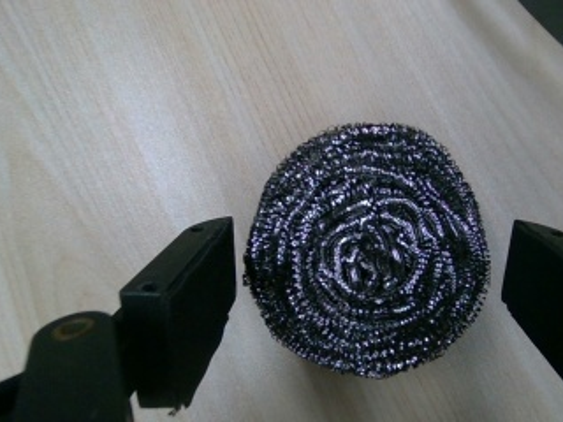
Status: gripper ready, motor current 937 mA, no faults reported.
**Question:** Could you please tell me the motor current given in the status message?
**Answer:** The motor current is 937 mA.

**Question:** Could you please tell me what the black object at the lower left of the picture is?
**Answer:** It is one of the gripper's fingers.

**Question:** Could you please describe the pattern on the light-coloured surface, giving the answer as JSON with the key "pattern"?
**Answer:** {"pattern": "wood grain"}

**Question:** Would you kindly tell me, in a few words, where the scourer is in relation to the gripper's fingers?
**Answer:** Between the two fingers

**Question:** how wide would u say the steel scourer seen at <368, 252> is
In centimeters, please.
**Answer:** 5.8 centimeters

